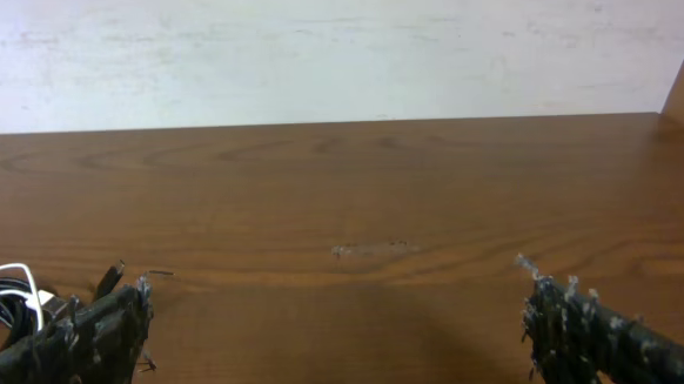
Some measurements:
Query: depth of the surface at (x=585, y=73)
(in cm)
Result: Close to 59.2 cm.
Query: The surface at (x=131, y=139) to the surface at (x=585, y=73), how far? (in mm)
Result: It's about 708 mm.
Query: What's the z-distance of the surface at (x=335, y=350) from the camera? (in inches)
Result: I'd estimate 10.7 in.
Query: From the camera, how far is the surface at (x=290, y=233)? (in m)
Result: Estimated at 0.382 m.
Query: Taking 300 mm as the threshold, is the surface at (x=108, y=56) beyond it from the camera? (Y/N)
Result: Y
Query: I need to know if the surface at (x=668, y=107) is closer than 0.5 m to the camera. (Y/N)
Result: N
